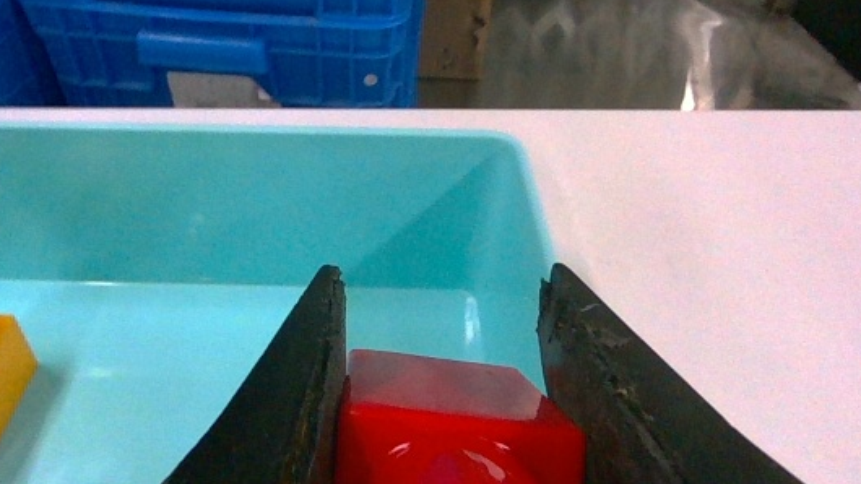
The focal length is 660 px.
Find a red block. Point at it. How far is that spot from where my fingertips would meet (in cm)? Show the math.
Where the fingertips would meet: at (432, 311), depth ≈ 10.1 cm
Red block: at (454, 449), depth ≈ 7.5 cm
Ahead = object depth − fingertip depth = 7.5 − 10.1 = -2.6 cm
Right of the fingertips ≈ 0.0 cm
Down from the fingertips ≈ 1.0 cm
Straight-line distance = √(ahead² + right² + down²) = √((-2.6)² + 0.0² + 1.0²) = 2.8 cm
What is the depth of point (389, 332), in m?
0.32
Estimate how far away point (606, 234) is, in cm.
39.0
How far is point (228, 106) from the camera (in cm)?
55.0
